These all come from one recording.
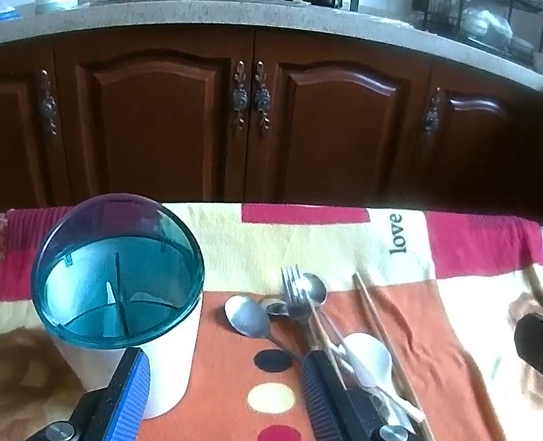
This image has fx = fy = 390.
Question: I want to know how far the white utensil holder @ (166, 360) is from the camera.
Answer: 23.8 cm

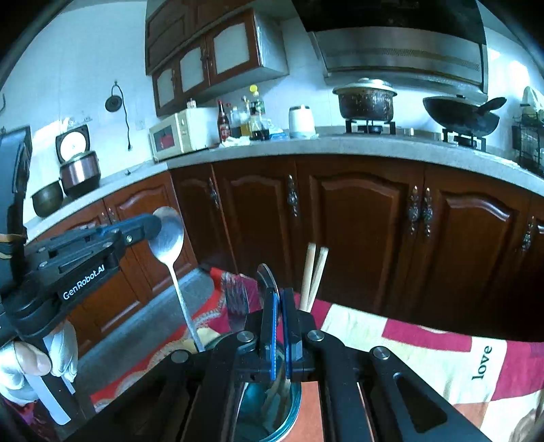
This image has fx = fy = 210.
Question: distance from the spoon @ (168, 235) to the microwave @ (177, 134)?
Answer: 127.8 cm

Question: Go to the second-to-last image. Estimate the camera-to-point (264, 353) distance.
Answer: 35.1 cm

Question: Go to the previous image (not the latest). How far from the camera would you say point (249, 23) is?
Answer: 67.6 cm

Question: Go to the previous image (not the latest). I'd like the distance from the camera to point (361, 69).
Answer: 77.8 cm

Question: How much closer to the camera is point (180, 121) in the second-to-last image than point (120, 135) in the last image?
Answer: 31.6 cm

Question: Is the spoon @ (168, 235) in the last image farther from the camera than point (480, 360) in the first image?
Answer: nope

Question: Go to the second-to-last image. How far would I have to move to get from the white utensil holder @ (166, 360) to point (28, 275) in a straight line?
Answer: 25.4 cm

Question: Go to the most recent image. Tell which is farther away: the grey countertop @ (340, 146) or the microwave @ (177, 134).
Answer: the microwave

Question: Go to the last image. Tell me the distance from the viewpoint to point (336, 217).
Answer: 65.7 cm

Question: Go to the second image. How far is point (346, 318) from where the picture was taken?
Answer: 29.7 cm

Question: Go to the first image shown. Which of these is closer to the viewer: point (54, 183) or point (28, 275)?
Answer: point (28, 275)

